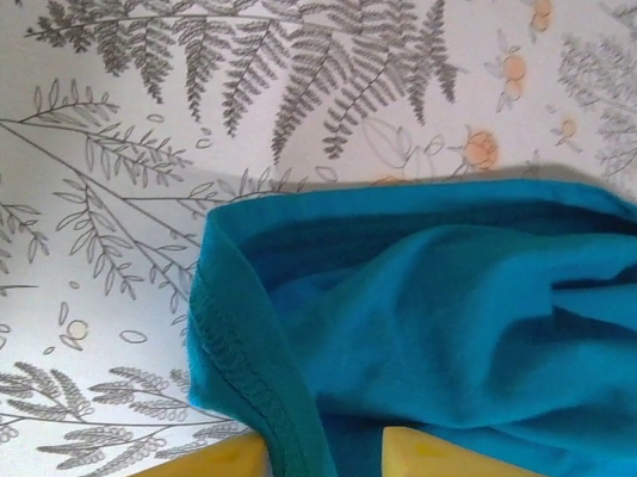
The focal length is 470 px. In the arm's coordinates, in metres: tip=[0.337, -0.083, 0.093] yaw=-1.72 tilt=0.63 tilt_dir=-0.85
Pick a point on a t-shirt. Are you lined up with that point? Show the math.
T-shirt: at (470, 330)
Spot straight below the gripper: (312, 441)
Gap right in the image ≈ 0.077 m
Gap up in the image ≈ 0.018 m
Image right, in the arm's axes = (cos(yaw), sin(yaw)) = (cos(-1.72), sin(-1.72)) = (-0.149, -0.989)
Image up, in the arm's axes = (-sin(yaw), cos(yaw)) = (0.989, -0.149)
Move = gap right × image right + gap up × image up = 0.077 × (-0.149, -0.989) + 0.018 × (0.989, -0.149) = (0.006, -0.079) m
New position = tip + move = (0.337, -0.083) + (0.006, -0.079) = (0.343, -0.162) m
Distance to move = √(0.006² + (-0.079)²) = 0.079 m
Lined up (within 0.02 m)? 0.079 ≥ 0.02, so no
